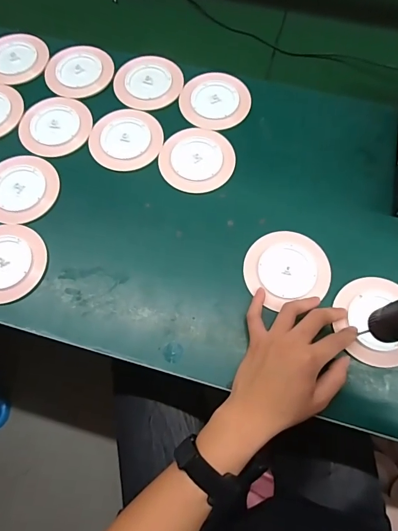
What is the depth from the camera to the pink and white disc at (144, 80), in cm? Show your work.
Edge pixels: (113, 83), (183, 83)
True span across the view ≈ 10.5 cm
Span in the image = 183 − 113 = 70 px
Focal length ≈ 380 px
Distance = focal length × true span ÷ span in the image = 380 × 10.5 ÷ 70 = 57.0 cm
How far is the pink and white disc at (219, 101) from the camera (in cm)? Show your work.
Edge pixels: (178, 101), (251, 101)
True span across the view ≈ 10.4 cm
Span in the image = 251 − 178 = 73 px
Distance = focal length × true span ÷ span in the image = 380 × 10.4 ÷ 73 = 54.1 cm
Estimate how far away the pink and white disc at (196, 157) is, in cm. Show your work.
Edge pixels: (157, 160), (235, 160)
True span across the view ≈ 10.5 cm
Span in the image = 235 − 157 = 78 px
Distance = focal length × true span ÷ span in the image = 380 × 10.5 ÷ 78 = 51.2 cm
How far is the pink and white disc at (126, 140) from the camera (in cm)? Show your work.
Edge pixels: (87, 141), (163, 141)
True span across the view ≈ 10.5 cm
Span in the image = 163 − 87 = 76 px
Distance = focal length × true span ÷ span in the image = 380 × 10.5 ÷ 76 = 52.5 cm
